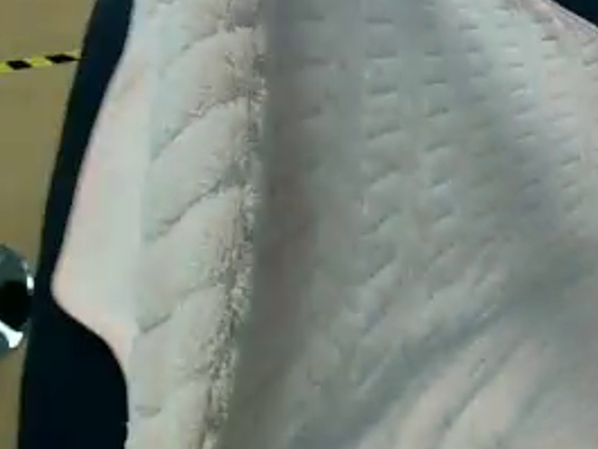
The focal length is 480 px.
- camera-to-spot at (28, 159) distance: 1.23 m
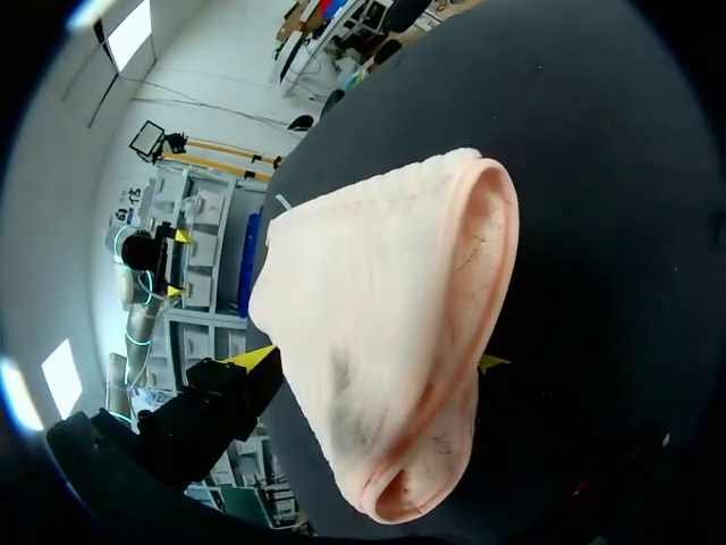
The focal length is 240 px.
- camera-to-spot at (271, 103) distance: 1.84 m
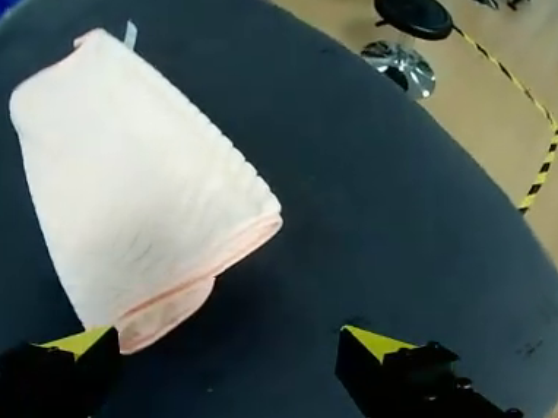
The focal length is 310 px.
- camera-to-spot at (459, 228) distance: 0.24 m
